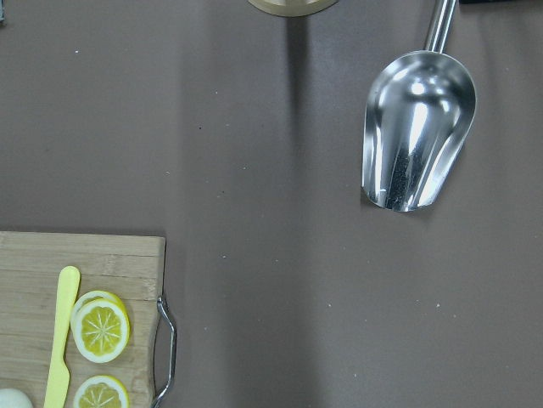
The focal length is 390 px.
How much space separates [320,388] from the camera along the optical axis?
0.38m

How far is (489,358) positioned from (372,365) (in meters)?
0.11

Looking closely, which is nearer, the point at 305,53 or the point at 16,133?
the point at 305,53

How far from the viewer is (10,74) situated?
476 mm

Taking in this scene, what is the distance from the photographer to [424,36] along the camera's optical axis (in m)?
0.41

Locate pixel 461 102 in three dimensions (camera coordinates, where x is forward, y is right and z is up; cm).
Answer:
(36.4, 17.6, 9.3)

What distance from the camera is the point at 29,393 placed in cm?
40.3

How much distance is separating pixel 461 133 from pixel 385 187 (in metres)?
0.09

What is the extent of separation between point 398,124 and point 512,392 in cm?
26.9

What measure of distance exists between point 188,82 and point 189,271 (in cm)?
21.1

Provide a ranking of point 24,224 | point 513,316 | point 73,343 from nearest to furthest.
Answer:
1. point 513,316
2. point 73,343
3. point 24,224

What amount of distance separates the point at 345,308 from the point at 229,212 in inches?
6.09

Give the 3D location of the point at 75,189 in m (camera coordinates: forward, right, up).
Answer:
(0.445, -0.224, 0.015)

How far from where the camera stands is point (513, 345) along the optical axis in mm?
365

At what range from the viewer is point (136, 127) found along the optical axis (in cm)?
44.4

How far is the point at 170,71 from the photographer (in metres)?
0.45

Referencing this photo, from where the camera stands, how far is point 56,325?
402 millimetres

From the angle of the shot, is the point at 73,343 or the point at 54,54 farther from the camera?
the point at 54,54

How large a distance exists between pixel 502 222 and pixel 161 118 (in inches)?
14.61

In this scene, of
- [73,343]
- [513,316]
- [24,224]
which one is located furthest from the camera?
[24,224]

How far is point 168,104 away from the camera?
1.452 feet

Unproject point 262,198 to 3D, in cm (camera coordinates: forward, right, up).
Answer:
(41.5, -1.1, 0.5)
